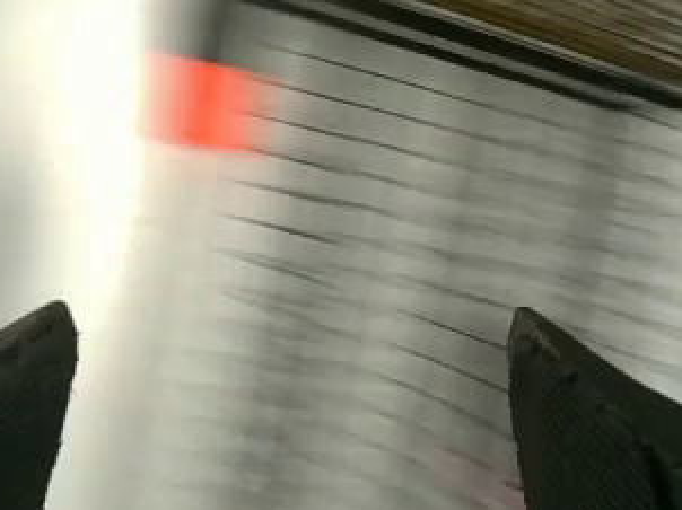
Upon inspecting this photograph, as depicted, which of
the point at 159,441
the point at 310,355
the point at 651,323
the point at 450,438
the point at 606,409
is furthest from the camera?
the point at 651,323

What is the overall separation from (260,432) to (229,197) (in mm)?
103

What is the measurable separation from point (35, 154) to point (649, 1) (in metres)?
0.231

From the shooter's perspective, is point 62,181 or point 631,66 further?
point 631,66

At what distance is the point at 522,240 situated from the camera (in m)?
0.436

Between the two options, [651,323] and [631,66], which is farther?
[651,323]

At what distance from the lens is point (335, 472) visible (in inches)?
15.92

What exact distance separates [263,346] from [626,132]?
0.718 ft

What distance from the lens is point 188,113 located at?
1.175ft

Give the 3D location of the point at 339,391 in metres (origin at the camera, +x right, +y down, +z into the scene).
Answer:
(-0.001, 0.061, 0.401)

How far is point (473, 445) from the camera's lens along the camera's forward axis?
1.432ft

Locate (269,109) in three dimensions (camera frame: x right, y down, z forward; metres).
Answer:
(-0.030, -0.062, 0.373)

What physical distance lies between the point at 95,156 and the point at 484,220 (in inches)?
7.28

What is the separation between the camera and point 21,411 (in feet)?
0.405

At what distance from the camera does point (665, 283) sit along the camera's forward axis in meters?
0.477

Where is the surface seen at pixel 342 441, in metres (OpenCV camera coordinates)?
(0.000, 0.084, 0.404)

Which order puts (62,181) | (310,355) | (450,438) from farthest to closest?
1. (450,438)
2. (310,355)
3. (62,181)

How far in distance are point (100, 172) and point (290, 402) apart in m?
0.129

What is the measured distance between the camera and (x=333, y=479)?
1.326ft

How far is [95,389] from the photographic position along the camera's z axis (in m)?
0.353

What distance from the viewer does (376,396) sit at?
41.0cm

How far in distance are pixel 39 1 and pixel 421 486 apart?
0.898 feet

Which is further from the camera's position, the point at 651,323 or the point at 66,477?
the point at 651,323
